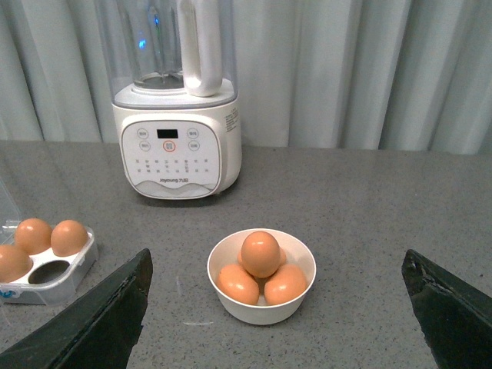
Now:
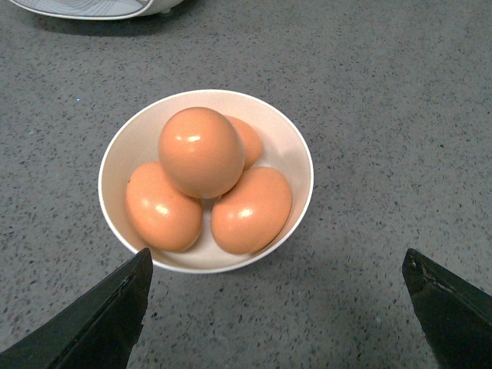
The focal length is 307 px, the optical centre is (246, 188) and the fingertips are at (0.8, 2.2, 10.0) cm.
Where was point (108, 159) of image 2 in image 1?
[210, 261]
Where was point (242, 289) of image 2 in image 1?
[284, 335]
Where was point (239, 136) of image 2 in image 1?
[278, 246]
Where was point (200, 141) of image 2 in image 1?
[263, 244]
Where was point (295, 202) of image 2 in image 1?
[307, 279]
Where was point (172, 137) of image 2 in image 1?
[250, 243]
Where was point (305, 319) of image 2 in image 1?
[324, 350]
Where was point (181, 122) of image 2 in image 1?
[253, 237]
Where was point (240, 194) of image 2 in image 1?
[278, 275]
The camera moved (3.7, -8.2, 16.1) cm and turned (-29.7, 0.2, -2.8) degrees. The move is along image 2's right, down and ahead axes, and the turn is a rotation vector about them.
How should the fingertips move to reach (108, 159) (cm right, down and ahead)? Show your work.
In image 1: (210, 261)
Lens distortion: small
With the camera's turn undone = (210, 261) rotated by (29.7, -0.2, 2.8) degrees = (209, 96)
Shift in x = 209 - 108 = 101 px
Pixels from centre = 209 - 246 = -37 px
Depth = (focal length * move right - pixels from centre * move ahead) / shift = (307 * 3.7 - (-37) * 16.1) / 101 = (1135.9 - (-595.7)) / 101 = 1731.6 / 101 = 17.1 cm
Right of the camera = (x - centre x) * depth / focal length = (108 - 246) * 17.1 / 307 = -7.7 cm
Down from the camera = (y - centre y) * depth / focal length = (159 - 188) * 17.1 / 307 = -1.6 cm
Offset = (right, down, depth) - fingertips = (-7.7, -1.6, 17.1) - (0.8, 2.2, 10.0) = (-8.5, -3.8, 7.1) cm
Between the fingers? no
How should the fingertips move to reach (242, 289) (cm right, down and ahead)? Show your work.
In image 1: (284, 335)
Lens distortion: small
With the camera's turn undone = (284, 335) rotated by (29.7, -0.2, 2.8) degrees = (276, 167)
Shift in y = 167 - 289 = -122 px
Pixels from centre = 167 - 188 = -21 px
Depth = (focal length * move down - pixels from centre * move ahead) / shift = (307 * (-8.2) - (-21) * 16.1) / (-122) = (-2517.4 - (-338.1)) / (-122) = -2179.3 / (-122) = 17.9 cm
Right of the camera = (x - centre x) * depth / focal length = (242 - 246) * 17.9 / 307 = -0.2 cm
Down from the camera = (y - centre y) * depth / focal length = (289 - 188) * 17.9 / 307 = 5.9 cm
Offset = (right, down, depth) - fingertips = (-0.2, 5.9, 17.9) - (0.8, 2.2, 10.0) = (-1.0, 3.7, 7.9) cm
Between the fingers? no
